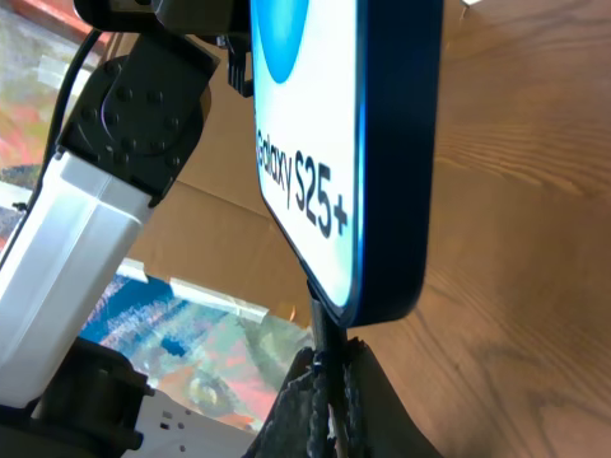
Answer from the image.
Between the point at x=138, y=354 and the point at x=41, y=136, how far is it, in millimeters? 508 millimeters
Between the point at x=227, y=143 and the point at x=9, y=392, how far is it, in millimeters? 656 millimeters
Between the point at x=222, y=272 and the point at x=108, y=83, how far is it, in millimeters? 752 millimeters
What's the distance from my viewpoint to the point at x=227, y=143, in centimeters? 86.1 centimeters
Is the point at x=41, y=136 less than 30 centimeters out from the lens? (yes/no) No
